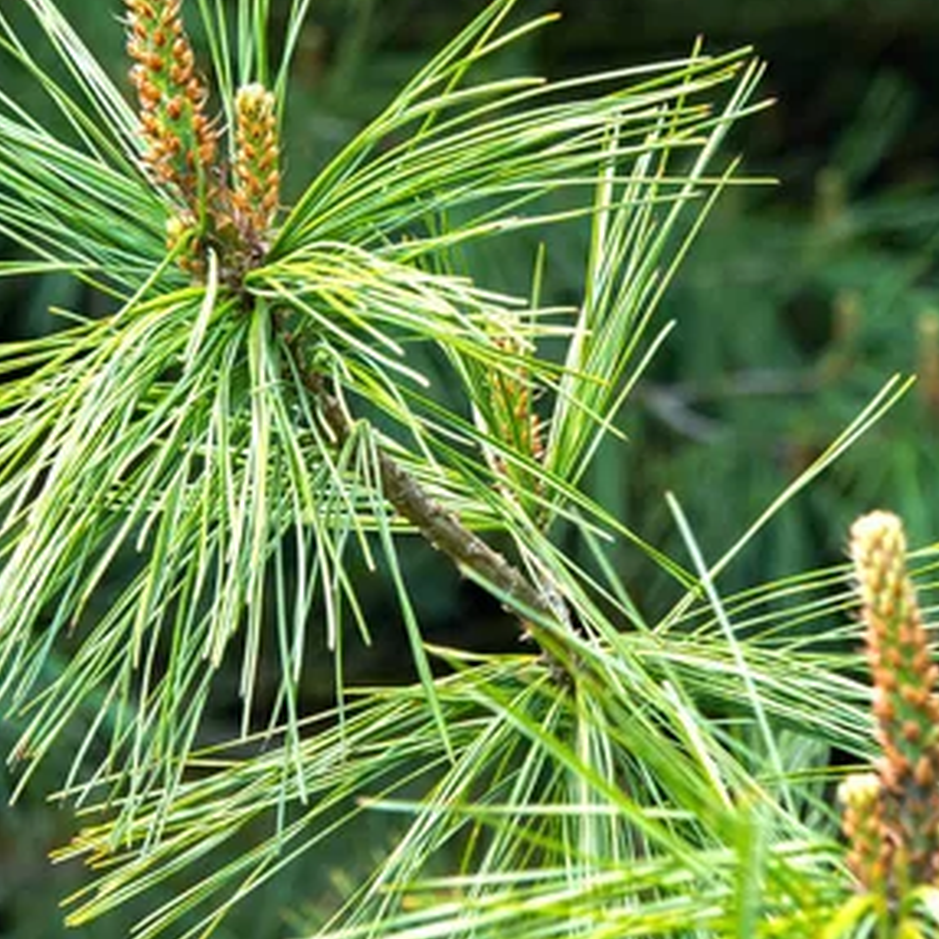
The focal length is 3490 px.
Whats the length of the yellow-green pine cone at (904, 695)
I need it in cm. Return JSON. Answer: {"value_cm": 5}
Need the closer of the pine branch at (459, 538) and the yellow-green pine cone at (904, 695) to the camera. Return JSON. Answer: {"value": "yellow-green pine cone"}
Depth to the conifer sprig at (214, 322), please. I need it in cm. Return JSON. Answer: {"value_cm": 58}
